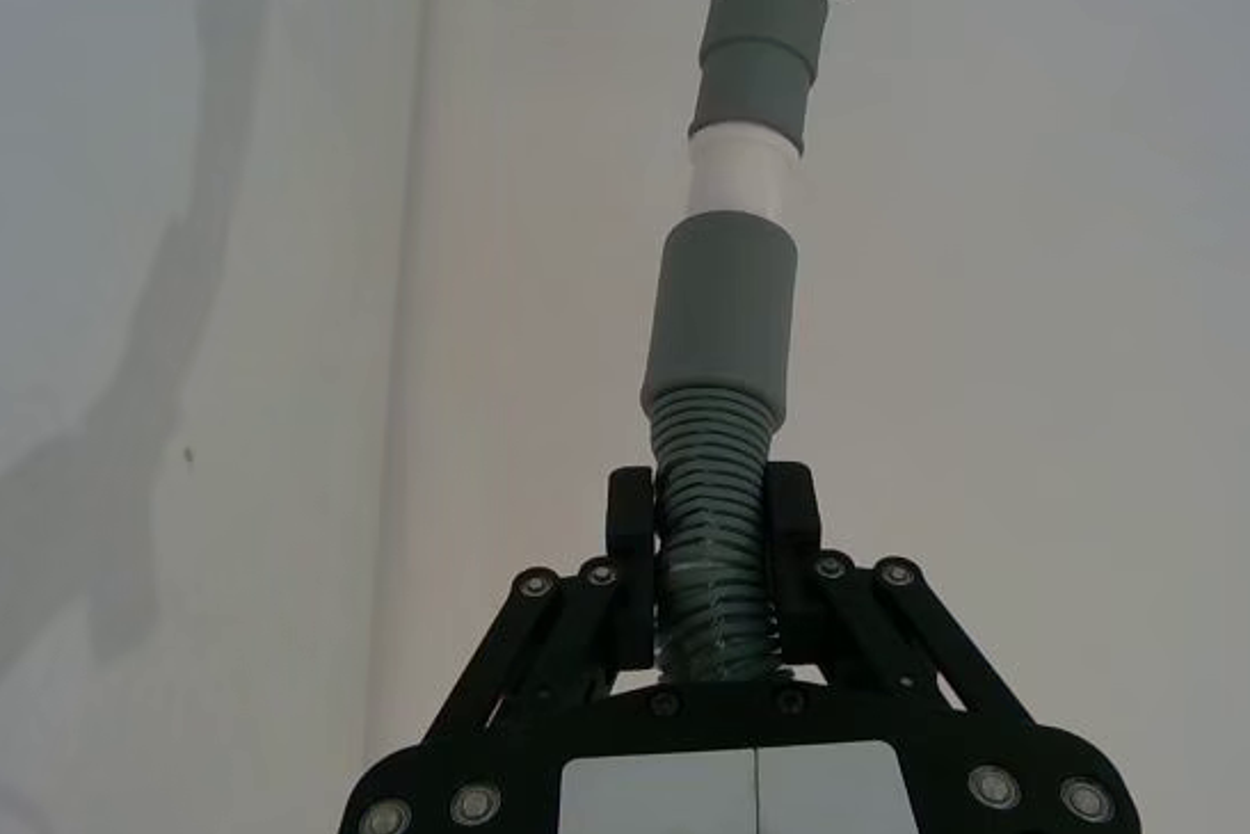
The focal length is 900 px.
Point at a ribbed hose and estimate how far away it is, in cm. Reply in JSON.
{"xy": [709, 432], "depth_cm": 16.6}
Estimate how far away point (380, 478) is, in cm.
38.3
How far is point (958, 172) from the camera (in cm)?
49.7
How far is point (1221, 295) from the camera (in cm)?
47.1
